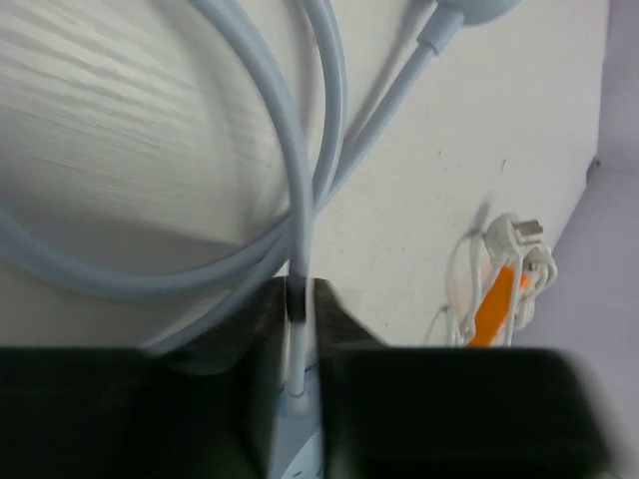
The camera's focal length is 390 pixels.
> distance camera the plug seen at (297, 443)
A rough figure will do.
Roughly 146 millimeters.
